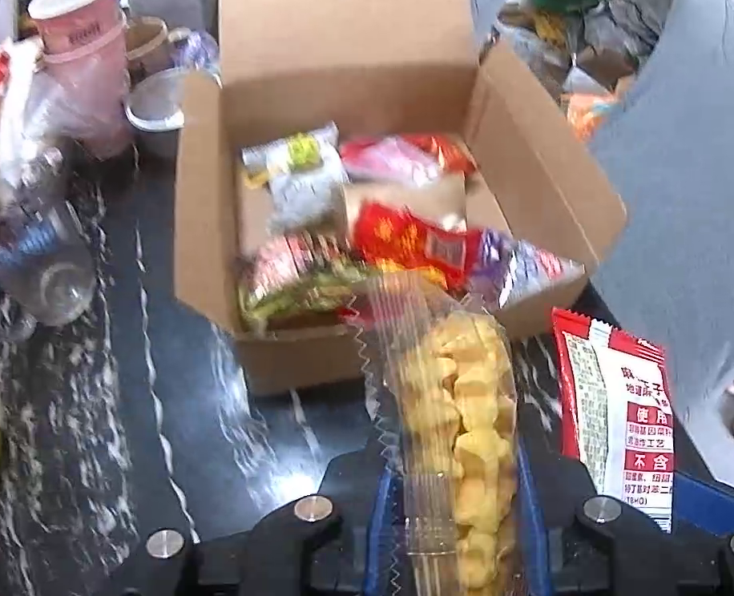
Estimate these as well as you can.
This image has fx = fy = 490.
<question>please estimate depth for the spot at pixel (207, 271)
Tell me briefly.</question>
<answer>The spot at pixel (207, 271) sits 26.0 cm from the camera.</answer>
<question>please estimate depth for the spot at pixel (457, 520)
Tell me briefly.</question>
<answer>The spot at pixel (457, 520) sits 9.3 cm from the camera.</answer>
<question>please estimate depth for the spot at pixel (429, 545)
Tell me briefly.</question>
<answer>The spot at pixel (429, 545) sits 9.1 cm from the camera.</answer>
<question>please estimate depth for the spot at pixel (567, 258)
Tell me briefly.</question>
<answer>The spot at pixel (567, 258) sits 32.5 cm from the camera.</answer>
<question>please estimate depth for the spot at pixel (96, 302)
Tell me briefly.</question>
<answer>The spot at pixel (96, 302) sits 35.8 cm from the camera.</answer>
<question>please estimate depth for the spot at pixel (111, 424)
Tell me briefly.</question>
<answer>The spot at pixel (111, 424) sits 30.9 cm from the camera.</answer>
